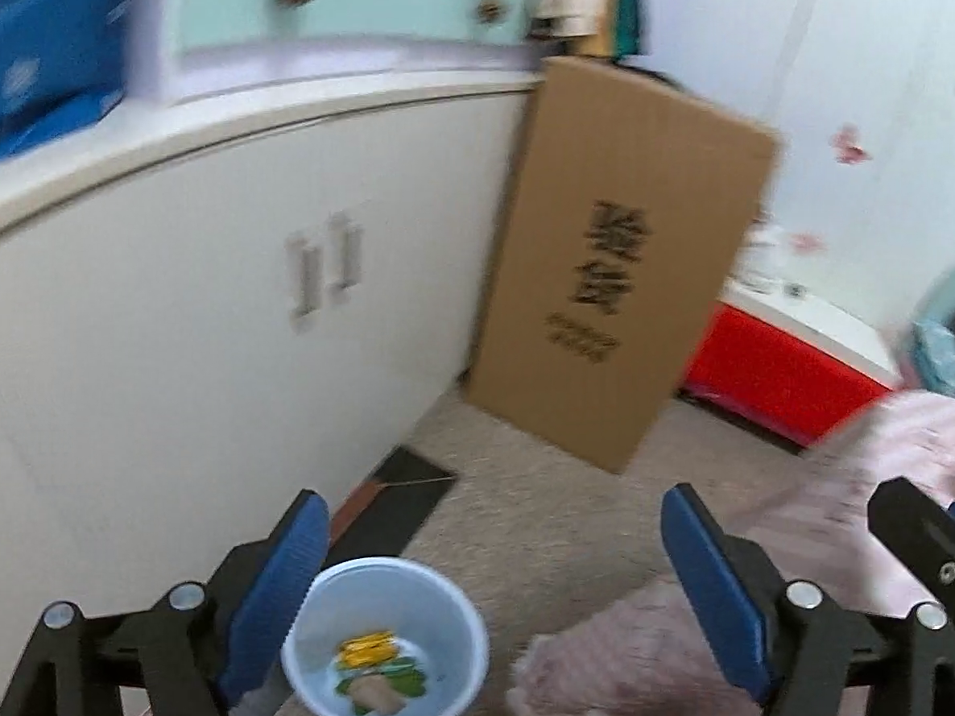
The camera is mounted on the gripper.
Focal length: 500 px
Which half of the photo could you skip when looking for the part of the pink checked cloth located at (x=642, y=688), left or right?
left

Would taping a card over the left half of the image leave the tall cardboard box located at (x=638, y=186) mostly uncovered?
yes

